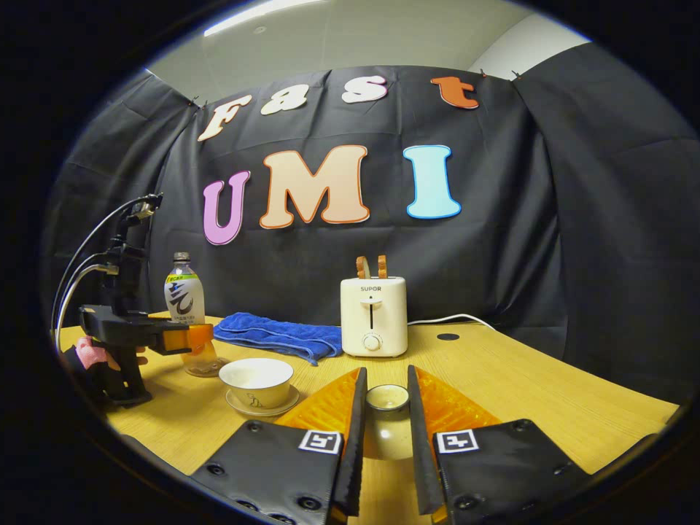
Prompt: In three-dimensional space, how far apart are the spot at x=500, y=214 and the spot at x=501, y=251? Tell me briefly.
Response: About 13.6 centimetres.

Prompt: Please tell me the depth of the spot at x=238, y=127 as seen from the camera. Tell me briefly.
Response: About 89.6 centimetres.

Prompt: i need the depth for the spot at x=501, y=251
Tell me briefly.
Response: Close to 62.6 centimetres.

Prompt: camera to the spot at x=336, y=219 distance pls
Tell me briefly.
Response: The depth is 77.9 centimetres.

